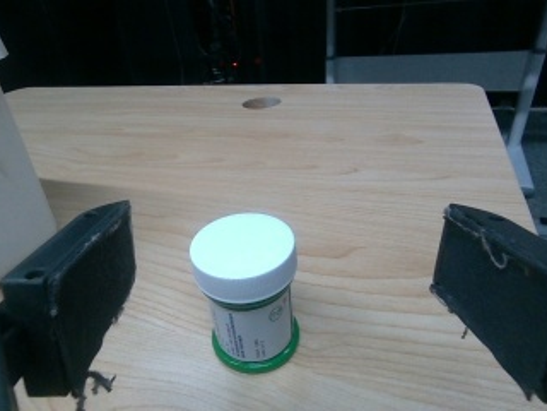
Which is at less depth: point [248, 24] or point [23, 291]? Answer in a sentence. In this photo, of point [248, 24] and point [23, 291], the one closer to the camera is point [23, 291].
For point [421, 139] and point [16, 72], whose distance to the camera is larger? Answer in a sentence. In this photo, of point [421, 139] and point [16, 72], the more distant one is point [16, 72].
Estimate the distance from the camera to point [542, 291]. Use centimetres. Answer in a sentence. From the lens, point [542, 291] is about 7 cm away.
Range to point [296, 98] in centimetres? Answer in a sentence. Point [296, 98] has a depth from the camera of 47 cm.
What distance separates point [537, 172] from the camera in centimetres? Answer in a sentence. In camera coordinates, point [537, 172] has a depth of 141 cm.
What distance is there between point [23, 291] and point [248, 24] in centimetres? Answer in a sentence. The Euclidean distance from point [23, 291] to point [248, 24] measures 184 cm.
